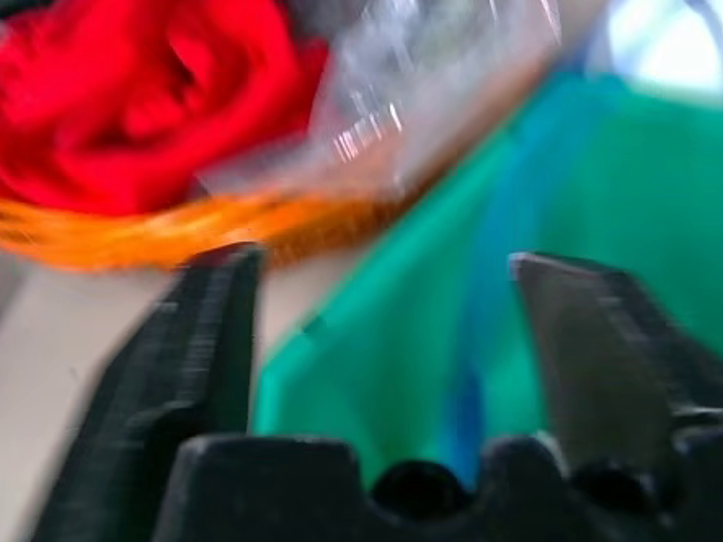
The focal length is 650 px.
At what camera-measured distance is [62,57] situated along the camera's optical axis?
25.7 cm

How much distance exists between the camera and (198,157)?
8.82 inches

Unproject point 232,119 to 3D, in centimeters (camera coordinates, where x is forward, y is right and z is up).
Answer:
(22.5, -4.6, 5.3)

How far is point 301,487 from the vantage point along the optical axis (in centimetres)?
6.1

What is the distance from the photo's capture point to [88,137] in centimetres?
24.3

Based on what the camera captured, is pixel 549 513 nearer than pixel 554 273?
Yes

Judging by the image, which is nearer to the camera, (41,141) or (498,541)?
(498,541)

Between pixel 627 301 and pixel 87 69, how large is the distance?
0.237 metres

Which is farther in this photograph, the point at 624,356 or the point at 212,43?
the point at 212,43

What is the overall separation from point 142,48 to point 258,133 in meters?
0.072

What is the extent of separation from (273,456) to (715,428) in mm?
45

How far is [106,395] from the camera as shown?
6.8 centimetres

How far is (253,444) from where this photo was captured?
65 millimetres

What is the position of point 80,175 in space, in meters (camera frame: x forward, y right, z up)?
(0.236, -0.105, 0.036)

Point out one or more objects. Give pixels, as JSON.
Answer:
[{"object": "bin", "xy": [679, 221]}, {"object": "cable", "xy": [475, 355]}]

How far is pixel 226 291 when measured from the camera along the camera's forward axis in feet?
0.261

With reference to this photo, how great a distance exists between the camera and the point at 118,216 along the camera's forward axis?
0.769 feet

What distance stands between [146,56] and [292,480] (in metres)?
0.233
